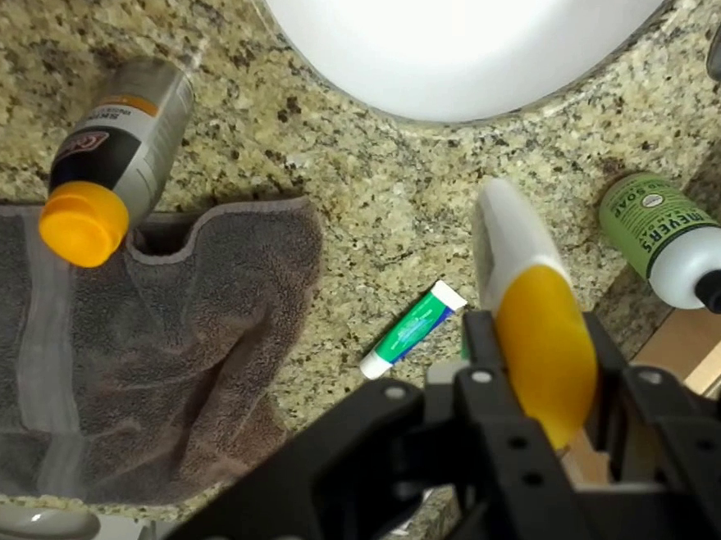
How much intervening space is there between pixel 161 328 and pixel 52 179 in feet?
0.728

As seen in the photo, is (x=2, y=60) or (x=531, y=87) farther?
(x=531, y=87)

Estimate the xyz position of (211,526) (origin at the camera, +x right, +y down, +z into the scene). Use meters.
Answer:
(-0.021, 0.036, 0.087)

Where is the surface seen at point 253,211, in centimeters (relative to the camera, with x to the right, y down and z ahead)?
(-7.9, -4.4, 46.3)

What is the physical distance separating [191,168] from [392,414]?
39.5 centimetres

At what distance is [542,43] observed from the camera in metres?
0.445

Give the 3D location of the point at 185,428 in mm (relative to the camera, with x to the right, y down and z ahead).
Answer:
(-159, 146, 573)

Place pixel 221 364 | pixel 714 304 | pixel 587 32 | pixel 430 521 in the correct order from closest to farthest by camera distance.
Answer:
pixel 714 304 → pixel 587 32 → pixel 221 364 → pixel 430 521

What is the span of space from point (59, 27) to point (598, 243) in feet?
1.477

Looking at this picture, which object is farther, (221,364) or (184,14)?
(221,364)

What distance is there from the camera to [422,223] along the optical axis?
0.512 m

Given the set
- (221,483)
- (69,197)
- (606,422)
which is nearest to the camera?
(606,422)

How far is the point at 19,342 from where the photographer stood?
493 millimetres

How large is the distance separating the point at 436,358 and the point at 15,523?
1.255m

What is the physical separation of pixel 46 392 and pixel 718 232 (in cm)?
53.2

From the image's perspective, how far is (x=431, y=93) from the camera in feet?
1.493

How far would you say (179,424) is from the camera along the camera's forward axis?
1.870ft

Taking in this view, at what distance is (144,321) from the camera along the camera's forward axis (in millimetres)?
510

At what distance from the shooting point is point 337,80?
44.5cm

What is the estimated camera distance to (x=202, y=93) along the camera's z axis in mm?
440

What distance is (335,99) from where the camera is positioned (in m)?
0.448

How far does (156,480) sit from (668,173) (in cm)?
56.2
